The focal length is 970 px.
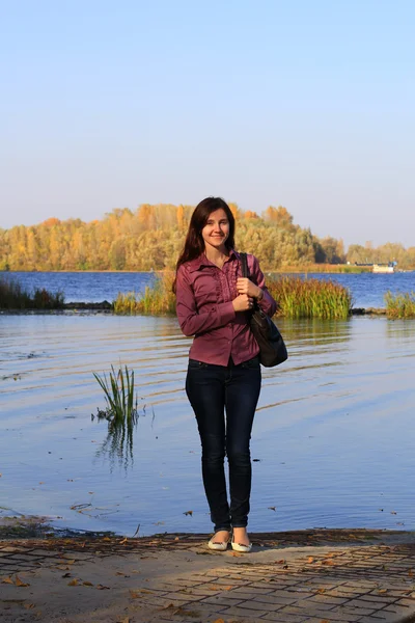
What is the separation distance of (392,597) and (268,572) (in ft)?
2.43

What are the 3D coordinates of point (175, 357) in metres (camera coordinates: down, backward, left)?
(0.94, -19.59, 0.64)

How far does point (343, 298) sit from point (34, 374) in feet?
68.1

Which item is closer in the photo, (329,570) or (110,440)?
(329,570)

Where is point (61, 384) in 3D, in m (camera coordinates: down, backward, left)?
(1.13, -14.97, 2.26)

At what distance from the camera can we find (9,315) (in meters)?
37.6

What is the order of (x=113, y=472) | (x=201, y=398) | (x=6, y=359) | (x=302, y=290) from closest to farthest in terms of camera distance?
1. (x=201, y=398)
2. (x=113, y=472)
3. (x=6, y=359)
4. (x=302, y=290)

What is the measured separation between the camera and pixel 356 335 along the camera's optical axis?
26.1 m

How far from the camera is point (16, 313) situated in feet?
128

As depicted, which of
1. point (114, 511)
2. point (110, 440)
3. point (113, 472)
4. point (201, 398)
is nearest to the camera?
point (201, 398)

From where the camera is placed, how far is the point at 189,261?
5973 millimetres

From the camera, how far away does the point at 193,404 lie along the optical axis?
231 inches

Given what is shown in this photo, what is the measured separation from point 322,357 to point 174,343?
475 centimetres

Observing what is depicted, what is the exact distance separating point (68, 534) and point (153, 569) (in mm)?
1698

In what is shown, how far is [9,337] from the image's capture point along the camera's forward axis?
82.7ft

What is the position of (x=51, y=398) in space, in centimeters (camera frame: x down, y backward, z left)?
(121, -1351, 219)

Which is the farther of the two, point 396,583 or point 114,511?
point 114,511

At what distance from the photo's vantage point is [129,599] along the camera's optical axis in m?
4.45

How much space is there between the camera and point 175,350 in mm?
21297

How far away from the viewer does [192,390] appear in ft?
19.1

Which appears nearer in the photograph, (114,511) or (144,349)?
(114,511)

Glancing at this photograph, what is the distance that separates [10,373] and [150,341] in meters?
7.79

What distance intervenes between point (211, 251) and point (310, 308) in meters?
28.8
